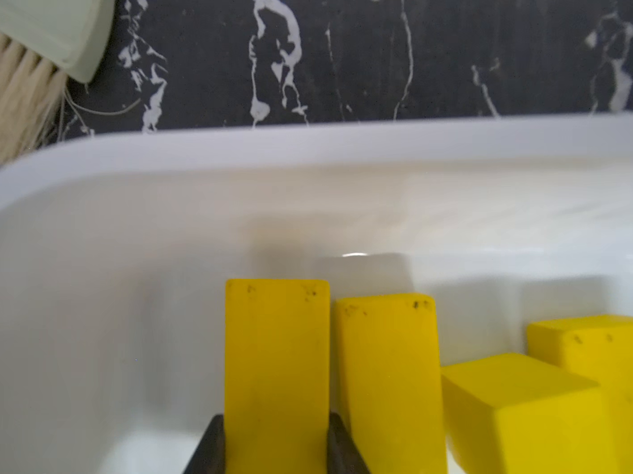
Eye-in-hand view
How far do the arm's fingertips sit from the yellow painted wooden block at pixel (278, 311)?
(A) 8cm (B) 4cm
(B)
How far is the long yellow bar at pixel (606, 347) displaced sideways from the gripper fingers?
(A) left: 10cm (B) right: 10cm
(B)
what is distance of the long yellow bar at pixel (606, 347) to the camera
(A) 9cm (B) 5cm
(A)
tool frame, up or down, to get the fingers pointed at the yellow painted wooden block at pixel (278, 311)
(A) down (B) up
(B)
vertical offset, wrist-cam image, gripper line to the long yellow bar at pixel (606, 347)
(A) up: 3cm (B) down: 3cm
(A)
